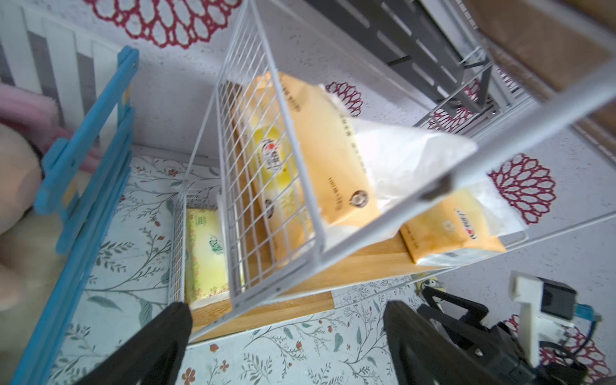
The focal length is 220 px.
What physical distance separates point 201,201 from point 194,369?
241mm

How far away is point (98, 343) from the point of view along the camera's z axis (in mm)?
249

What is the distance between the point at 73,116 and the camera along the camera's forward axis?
25.2 centimetres

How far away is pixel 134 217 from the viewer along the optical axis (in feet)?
1.105

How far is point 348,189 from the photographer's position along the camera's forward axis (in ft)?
0.423

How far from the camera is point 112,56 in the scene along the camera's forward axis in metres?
0.209

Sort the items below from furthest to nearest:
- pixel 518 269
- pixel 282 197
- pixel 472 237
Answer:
pixel 518 269 > pixel 472 237 > pixel 282 197

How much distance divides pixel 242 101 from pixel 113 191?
22.6 cm

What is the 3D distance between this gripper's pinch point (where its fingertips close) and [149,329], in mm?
54

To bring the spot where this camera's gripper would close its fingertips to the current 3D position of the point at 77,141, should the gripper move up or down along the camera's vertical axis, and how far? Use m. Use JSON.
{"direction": "up", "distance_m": 0.082}

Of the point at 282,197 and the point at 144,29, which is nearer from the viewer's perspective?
the point at 282,197

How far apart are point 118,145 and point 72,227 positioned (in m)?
0.104

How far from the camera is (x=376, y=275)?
0.181 m

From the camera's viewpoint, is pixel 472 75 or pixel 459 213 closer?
pixel 459 213

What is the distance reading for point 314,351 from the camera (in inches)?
14.73

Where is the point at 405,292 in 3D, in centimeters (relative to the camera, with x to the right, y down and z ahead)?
(30.0, 25.5, 57.6)

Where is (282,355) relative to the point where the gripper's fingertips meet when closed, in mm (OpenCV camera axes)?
(-17, 197, 249)

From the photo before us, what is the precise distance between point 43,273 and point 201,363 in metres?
0.199

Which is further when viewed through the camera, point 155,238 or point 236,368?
point 155,238

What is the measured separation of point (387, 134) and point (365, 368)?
445mm

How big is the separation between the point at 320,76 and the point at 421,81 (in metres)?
0.171

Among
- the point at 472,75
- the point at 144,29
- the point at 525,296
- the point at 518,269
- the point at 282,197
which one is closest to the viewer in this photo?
the point at 282,197

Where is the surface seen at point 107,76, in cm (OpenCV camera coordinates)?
(-19.0, -11.1, 22.1)

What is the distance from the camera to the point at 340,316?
17.14 inches

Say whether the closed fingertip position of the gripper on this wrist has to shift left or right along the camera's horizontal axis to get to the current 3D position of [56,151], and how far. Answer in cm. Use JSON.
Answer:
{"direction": "left", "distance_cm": 15.2}

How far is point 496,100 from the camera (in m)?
0.553

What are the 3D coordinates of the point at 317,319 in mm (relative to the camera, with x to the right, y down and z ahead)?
(45, 227, 407)
